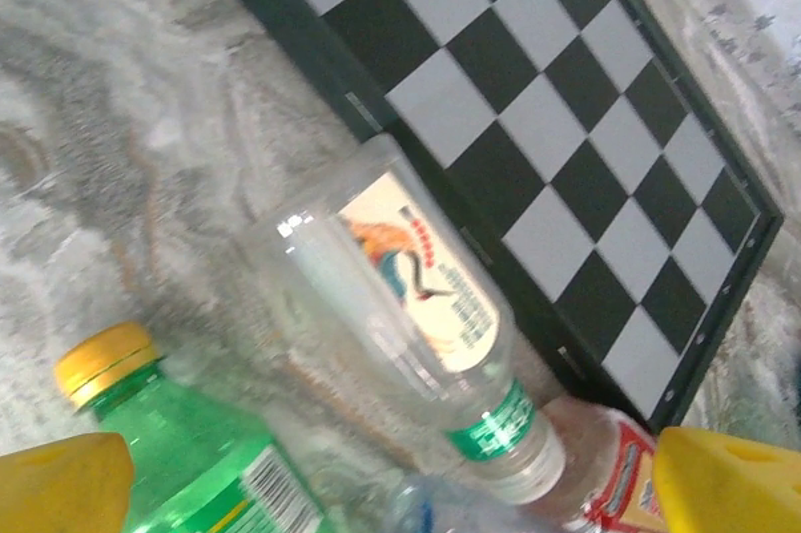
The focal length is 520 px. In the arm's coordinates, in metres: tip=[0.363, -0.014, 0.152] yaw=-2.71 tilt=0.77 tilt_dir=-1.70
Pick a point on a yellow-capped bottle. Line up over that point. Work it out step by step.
Yellow-capped bottle: at (201, 491)
Where the gripper would land: (243, 406)
Offset right in the picture ≈ -0.021 m
Offset up in the picture ≈ -0.020 m
Picture right, in the arm's axes = (cos(yaw), sin(yaw)) = (cos(-2.71), sin(-2.71)) = (-0.908, -0.418)
Picture up, in the arm's axes = (-sin(yaw), cos(yaw)) = (0.418, -0.908)
Move = offset right * picture right + offset up * picture up = -0.021 * (-0.908, -0.418) + (-0.020) * (0.418, -0.908) = (0.011, 0.027) m
New position = tip + move = (0.363, -0.014) + (0.011, 0.027) = (0.374, 0.013) m
Distance to move = sqrt(0.011^2 + 0.027^2) = 0.029 m
Lined up before moving (within 0.02 m)? 0.029 >= 0.02, so no
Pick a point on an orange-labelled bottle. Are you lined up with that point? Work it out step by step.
Orange-labelled bottle: at (407, 323)
Where the gripper would land: (243, 406)
Offset right in the picture ≈ 0.045 m
Offset up in the picture ≈ 0.031 m
Picture right, in the arm's axes = (cos(yaw), sin(yaw)) = (cos(-2.71), sin(-2.71)) = (-0.908, -0.418)
Picture up, in the arm's axes = (-sin(yaw), cos(yaw)) = (0.418, -0.908)
Move = offset right * picture right + offset up * picture up = 0.045 * (-0.908, -0.418) + 0.031 * (0.418, -0.908) = (-0.028, -0.047) m
New position = tip + move = (0.363, -0.014) + (-0.028, -0.047) = (0.335, -0.061) m
Distance to move = sqrt((-0.028)^2 + (-0.047)^2) = 0.055 m
Lined up (within 0.02 m)? 0.055 >= 0.02, so no
